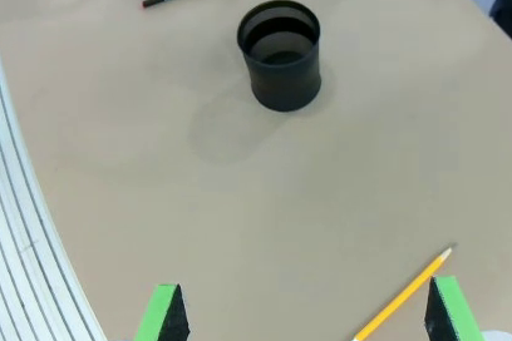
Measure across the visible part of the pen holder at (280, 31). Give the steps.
Real span ≈ 12.3 cm
Edge pixels: (277, 0), (280, 110)
Apparent span = √((280 − 277)² + (110 − 0)²) = 110 px
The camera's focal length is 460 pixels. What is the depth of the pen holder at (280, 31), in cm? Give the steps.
Distance = focal length × real span ÷ apparent span = 460 × 12.3 ÷ 110 = 51.4 cm
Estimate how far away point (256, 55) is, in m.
0.50
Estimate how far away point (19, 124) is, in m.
0.53
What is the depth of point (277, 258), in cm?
46.1
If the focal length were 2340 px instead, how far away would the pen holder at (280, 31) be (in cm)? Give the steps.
Distance = focal length × real span ÷ apparent span = 2340 × 12.3 ÷ 110 = 261.7 cm
